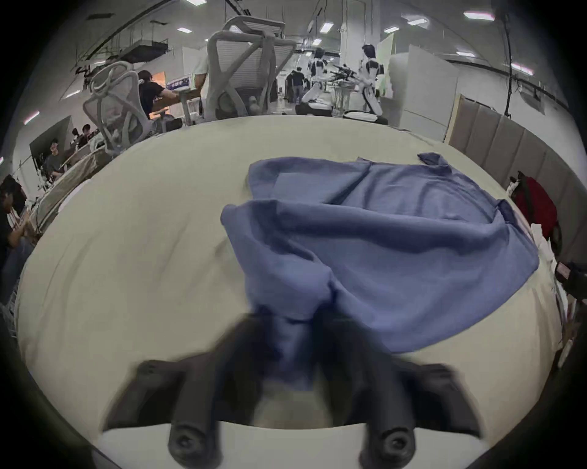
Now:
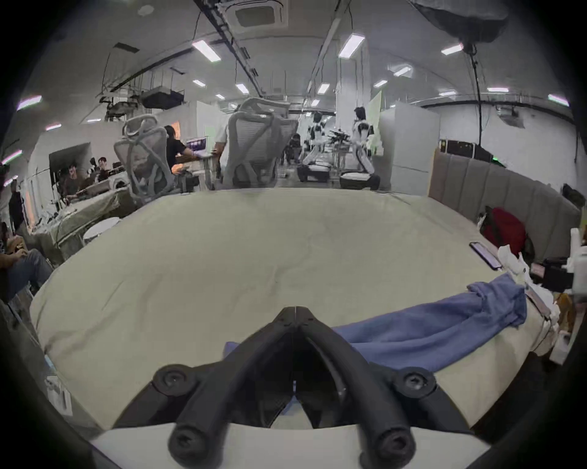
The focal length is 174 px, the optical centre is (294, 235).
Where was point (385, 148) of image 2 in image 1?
[395, 92]
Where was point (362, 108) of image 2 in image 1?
[371, 46]
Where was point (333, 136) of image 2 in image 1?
[337, 72]
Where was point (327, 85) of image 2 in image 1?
[331, 24]
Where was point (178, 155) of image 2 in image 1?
[156, 99]
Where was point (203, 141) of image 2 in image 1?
[185, 80]
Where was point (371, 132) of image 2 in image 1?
[381, 72]
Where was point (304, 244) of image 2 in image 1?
[304, 173]
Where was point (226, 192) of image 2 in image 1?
[207, 124]
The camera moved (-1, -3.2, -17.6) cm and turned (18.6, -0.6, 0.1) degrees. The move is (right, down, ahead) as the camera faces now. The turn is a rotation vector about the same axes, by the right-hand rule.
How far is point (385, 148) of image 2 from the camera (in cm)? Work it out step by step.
Same point in image 1: (395, 92)
Lens distortion: too large to triangulate
Estimated depth: about 278.9 cm
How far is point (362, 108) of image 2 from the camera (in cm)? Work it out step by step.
Same point in image 1: (371, 46)
Lens distortion: too large to triangulate
Estimated depth: about 225.3 cm
